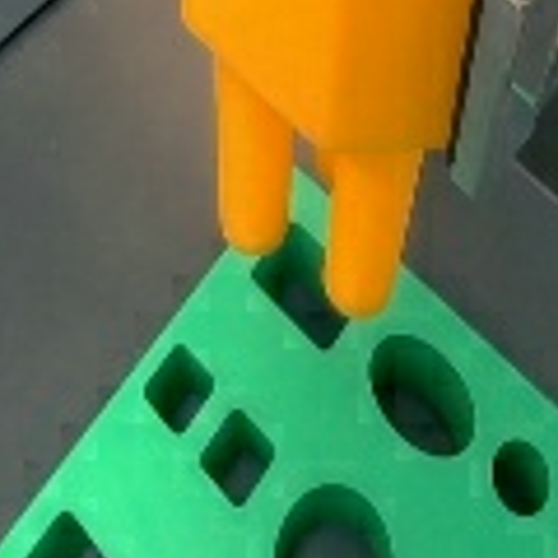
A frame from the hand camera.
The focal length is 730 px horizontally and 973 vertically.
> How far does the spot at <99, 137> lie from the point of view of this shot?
It's roughly 47.7 cm from the lens.
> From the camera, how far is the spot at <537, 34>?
Depth: 10.7 cm.
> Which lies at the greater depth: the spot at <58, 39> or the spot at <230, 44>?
The spot at <58, 39> is farther.
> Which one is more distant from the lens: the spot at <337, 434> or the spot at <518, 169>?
The spot at <518, 169> is deeper.
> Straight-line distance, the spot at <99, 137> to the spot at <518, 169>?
approx 27.1 cm
